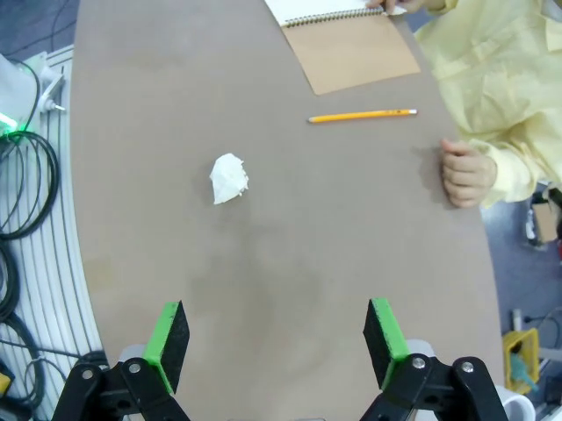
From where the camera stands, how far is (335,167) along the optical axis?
1.396 feet

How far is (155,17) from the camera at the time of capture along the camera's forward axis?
0.42m

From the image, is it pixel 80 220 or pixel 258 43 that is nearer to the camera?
pixel 80 220

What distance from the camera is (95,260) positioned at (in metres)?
0.37

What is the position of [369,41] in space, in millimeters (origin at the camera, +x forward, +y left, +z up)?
(464, -146, 298)

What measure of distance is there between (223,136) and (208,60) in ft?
0.42

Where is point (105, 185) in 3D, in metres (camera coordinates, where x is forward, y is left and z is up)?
(0.382, 0.236, 0.045)

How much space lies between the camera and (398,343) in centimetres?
10.0

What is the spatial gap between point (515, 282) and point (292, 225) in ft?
5.67

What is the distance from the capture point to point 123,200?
38.3cm

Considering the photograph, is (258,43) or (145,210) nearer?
(145,210)

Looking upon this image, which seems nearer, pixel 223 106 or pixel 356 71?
pixel 223 106

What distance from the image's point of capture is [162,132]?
15.80 inches

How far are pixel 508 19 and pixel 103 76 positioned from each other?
25.75 inches

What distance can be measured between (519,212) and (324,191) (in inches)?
68.21

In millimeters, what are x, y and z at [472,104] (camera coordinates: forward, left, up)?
(497, -358, 214)

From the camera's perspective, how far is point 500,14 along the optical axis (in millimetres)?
363

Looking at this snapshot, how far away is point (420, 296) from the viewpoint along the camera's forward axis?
1.372 ft

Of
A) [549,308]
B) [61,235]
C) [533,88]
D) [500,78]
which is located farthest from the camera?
[549,308]

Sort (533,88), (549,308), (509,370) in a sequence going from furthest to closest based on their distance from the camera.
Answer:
(549,308), (509,370), (533,88)

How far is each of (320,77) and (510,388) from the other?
6.042 feet

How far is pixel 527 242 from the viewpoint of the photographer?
4.804 feet

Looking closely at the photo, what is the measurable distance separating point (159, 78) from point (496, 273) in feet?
5.80
